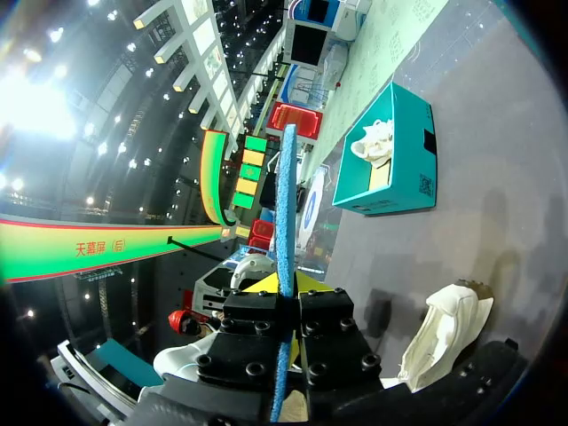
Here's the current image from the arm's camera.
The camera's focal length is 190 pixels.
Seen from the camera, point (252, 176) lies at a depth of 25.8 feet.
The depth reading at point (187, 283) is 21.4 feet.
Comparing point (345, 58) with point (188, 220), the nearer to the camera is point (345, 58).
